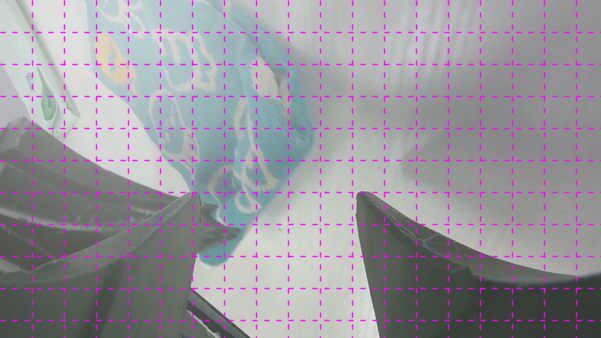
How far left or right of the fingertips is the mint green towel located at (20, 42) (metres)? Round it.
left 0.31 m

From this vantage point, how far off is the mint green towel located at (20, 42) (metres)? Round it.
0.42 m

